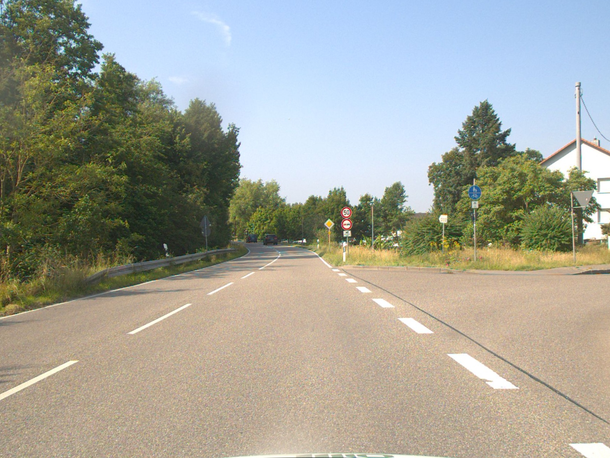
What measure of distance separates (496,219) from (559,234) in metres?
4.50

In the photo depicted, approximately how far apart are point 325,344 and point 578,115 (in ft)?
114

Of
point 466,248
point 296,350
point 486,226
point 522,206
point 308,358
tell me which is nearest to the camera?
point 308,358

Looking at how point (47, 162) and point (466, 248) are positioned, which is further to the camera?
point (466, 248)

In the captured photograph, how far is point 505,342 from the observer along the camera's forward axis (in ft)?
25.8

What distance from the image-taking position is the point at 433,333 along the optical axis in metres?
8.64

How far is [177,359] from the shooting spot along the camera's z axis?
7.30 meters

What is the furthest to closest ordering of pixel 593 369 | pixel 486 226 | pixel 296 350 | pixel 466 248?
pixel 486 226 > pixel 466 248 > pixel 296 350 > pixel 593 369

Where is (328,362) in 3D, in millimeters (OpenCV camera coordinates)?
(268, 1440, 7002)

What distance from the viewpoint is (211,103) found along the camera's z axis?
7093 cm

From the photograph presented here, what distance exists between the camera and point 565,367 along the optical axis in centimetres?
639

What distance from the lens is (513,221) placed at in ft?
114

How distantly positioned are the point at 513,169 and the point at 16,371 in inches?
1275

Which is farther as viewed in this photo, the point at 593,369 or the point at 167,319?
the point at 167,319

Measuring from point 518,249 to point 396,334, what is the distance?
2377cm

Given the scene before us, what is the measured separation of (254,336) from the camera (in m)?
8.90

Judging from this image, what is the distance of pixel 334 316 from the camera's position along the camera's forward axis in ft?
35.1

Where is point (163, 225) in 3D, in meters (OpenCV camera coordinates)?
(-10.21, -0.24, 44.66)

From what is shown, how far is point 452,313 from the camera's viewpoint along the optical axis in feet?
34.6

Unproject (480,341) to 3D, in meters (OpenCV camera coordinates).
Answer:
(2.30, 1.40, 8.04)

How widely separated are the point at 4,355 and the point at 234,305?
5344mm

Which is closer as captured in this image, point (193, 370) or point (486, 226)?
point (193, 370)

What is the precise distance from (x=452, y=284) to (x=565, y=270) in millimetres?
7786
